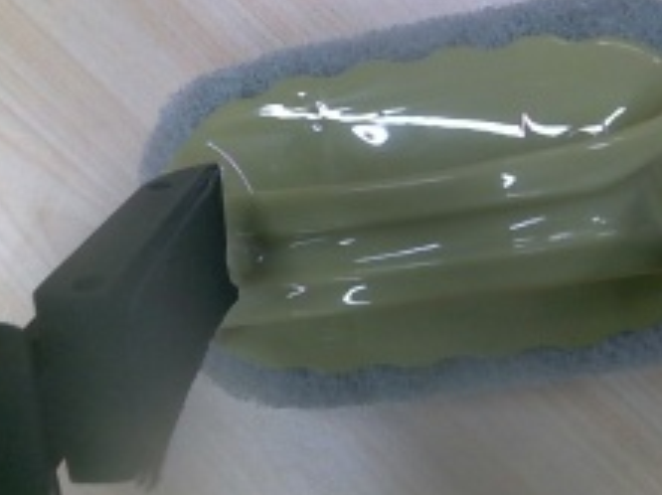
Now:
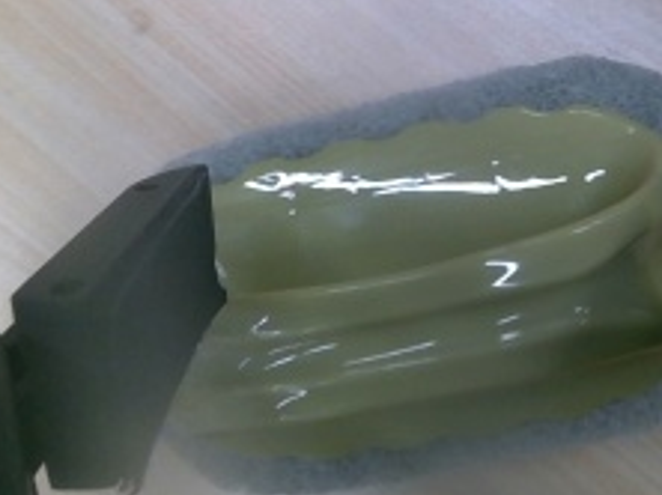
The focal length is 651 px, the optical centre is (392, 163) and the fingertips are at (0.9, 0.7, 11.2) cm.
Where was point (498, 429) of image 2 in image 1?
[505, 352]
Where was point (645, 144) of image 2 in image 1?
out of view
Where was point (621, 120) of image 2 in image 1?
[650, 52]
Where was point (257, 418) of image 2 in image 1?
[272, 313]
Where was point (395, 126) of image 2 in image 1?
[423, 49]
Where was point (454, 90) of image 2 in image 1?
[484, 17]
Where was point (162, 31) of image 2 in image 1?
out of view
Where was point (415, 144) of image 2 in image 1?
[442, 68]
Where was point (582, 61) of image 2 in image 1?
out of view
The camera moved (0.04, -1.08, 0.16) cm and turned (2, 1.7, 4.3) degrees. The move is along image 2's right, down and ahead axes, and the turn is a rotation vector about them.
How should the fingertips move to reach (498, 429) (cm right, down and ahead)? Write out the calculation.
In image 1: (505, 352)
Lens distortion: small
Corrected for the turn = (505, 352) rotated by (-2, -1.7, -4.3) degrees = (501, 367)
Shift in y = 367 - 429 = -62 px
Pixels from centre = 367 - 163 = 204 px
Depth = (focal length * move down - pixels from centre * move ahead) / shift = (651 * (-1.08) - 204 * 0.16) / (-62) = (-703.08 - 32.64) / (-62) = -735.72 / (-62) = 11.9 cm
Right of the camera = (x - centre x) * depth / focal length = (498 - 392) * 11.9 / 651 = 1.9 cm
Down from the camera = (y - centre y) * depth / focal length = (429 - 163) * 11.9 / 651 = 4.9 cm
Offset = (right, down, depth) - fingertips = (1.9, 4.9, 11.9) - (0.9, 0.7, 11.2) = (1.0, 4.2, 0.7) cm
Would closing now pinch that exact spot? no
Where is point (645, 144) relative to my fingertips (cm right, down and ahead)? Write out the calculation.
In image 1: out of view, so can't triangulate
Estimated depth: about 10.7 cm
Right of the camera = (x - centre x) * depth / focal length = (645 - 392) * 10.7 / 651 = 4.2 cm
Down from the camera = (y - centre y) * depth / focal length = (144 - 163) * 10.7 / 651 = -0.3 cm
Offset = (right, down, depth) - fingertips = (4.2, -0.3, 10.7) - (0.9, 0.7, 11.2) = (3.3, -1.0, -0.5) cm
Would closing now pinch that exact spot? maybe
